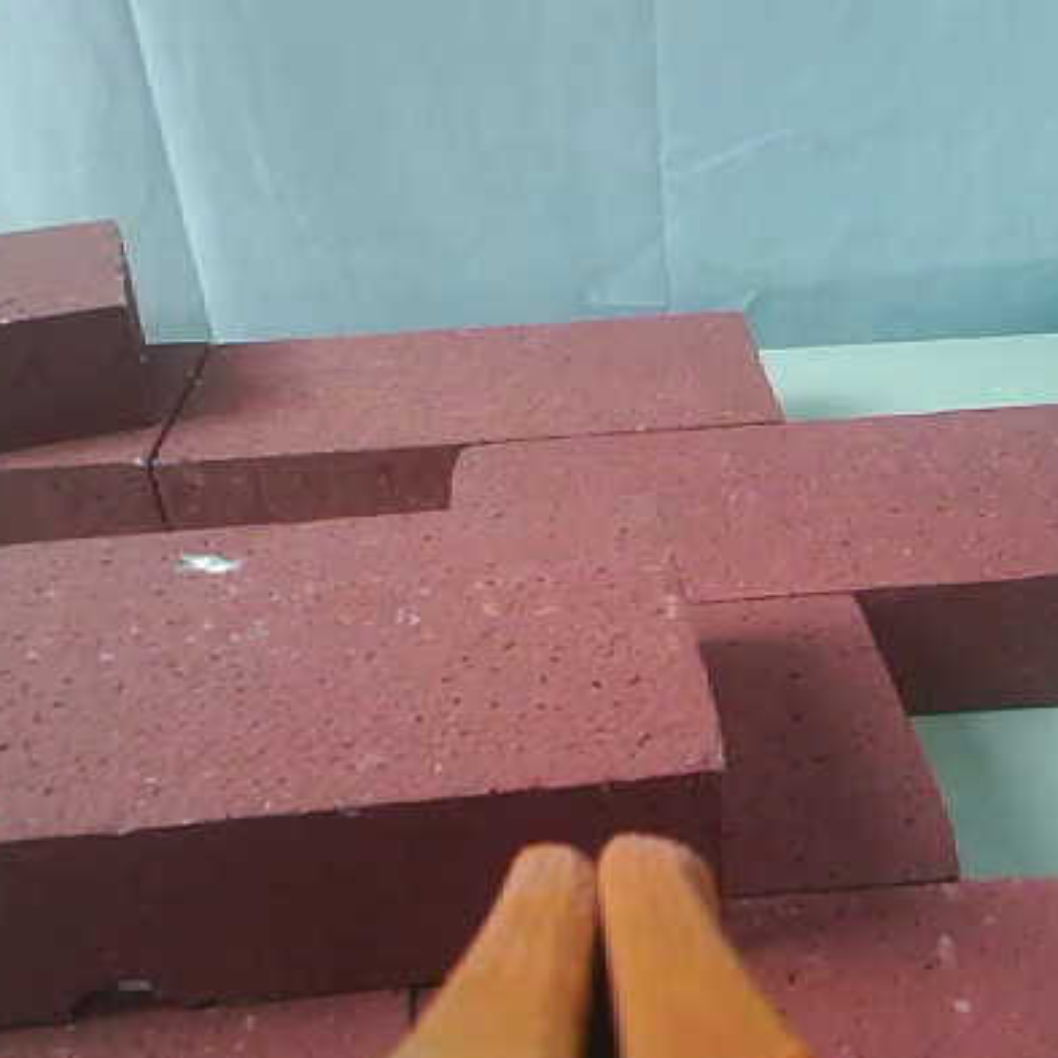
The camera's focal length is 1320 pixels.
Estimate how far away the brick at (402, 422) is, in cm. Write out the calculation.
Actual size ≈ 23.3 cm
Opposite edges: (168, 438), (772, 399)
Size in the image = √((772 - 168)² + (438 - 399)²) = 605 px
Distance from the camera = focal length × actual size / size in the image = 1320 × 23.3 / 605 = 50.8 cm
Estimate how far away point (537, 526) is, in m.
0.341
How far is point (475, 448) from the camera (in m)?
0.492
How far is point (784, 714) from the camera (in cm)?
35.2
